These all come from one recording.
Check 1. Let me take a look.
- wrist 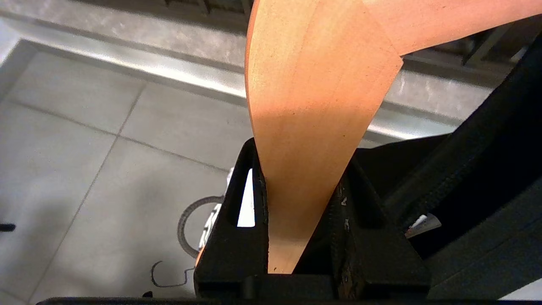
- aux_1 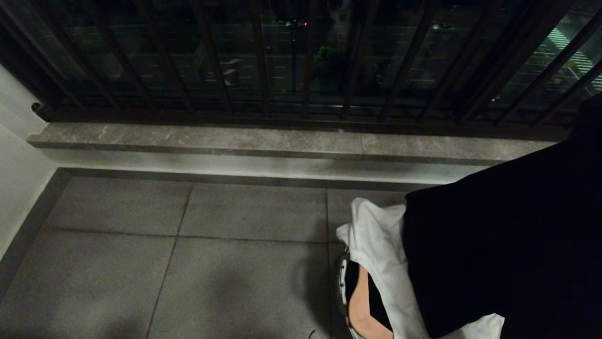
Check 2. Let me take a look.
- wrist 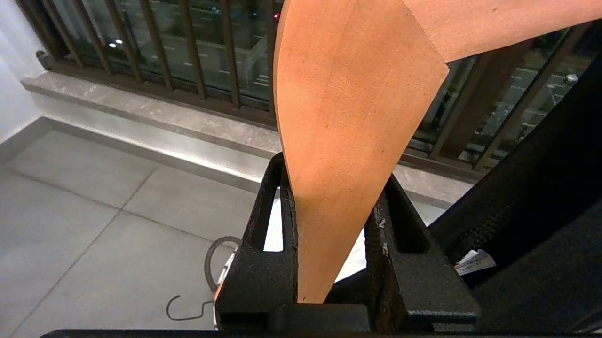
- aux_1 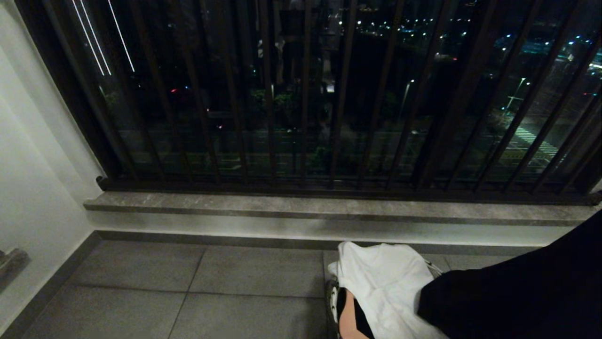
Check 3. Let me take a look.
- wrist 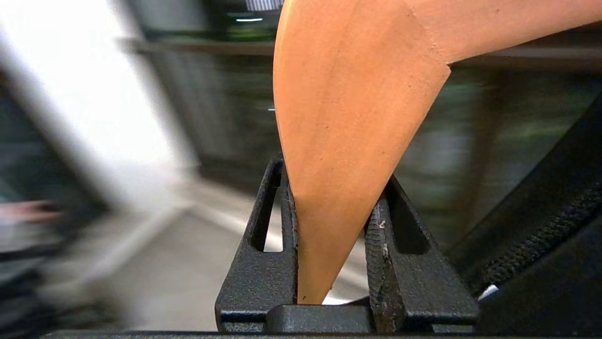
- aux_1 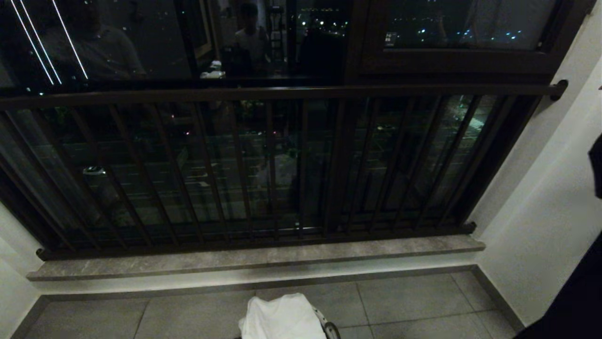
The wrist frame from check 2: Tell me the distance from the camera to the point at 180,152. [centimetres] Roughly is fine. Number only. 117
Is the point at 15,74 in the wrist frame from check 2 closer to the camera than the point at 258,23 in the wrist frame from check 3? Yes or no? no
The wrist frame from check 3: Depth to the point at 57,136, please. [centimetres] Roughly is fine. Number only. 139
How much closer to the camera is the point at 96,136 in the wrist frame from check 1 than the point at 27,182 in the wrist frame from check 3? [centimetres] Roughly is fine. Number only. 41
